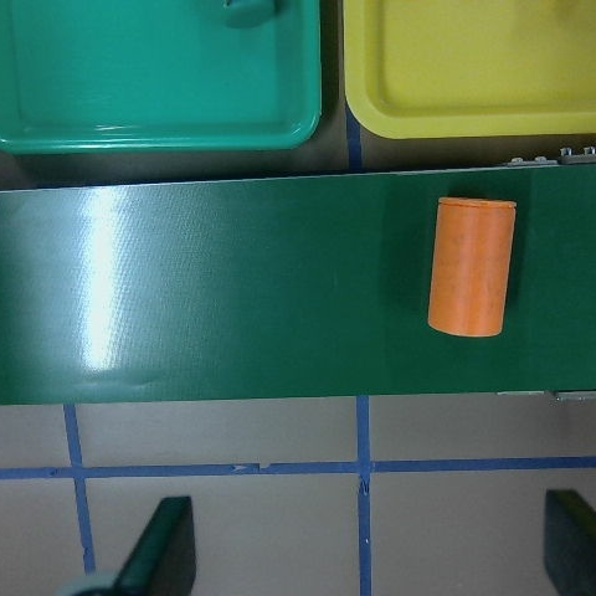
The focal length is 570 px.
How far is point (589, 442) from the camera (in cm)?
47.0
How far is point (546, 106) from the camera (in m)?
0.416
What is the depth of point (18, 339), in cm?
40.1
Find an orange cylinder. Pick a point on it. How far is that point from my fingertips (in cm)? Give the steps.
Where the fingertips would meet: pixel (366, 510), depth ≈ 16.0 cm
Orange cylinder: pixel (473, 226), depth ≈ 34.3 cm
Ahead = object depth − fingertip depth = 34.3 − 16.0 = 18.3 cm
Right of the fingertips ≈ 7.6 cm
Down from the fingertips ≈ -10.0 cm
Distance = √(ahead² + right² + down²) = √(18.3² + 7.6² + (-10.0)²) = 22.2 cm
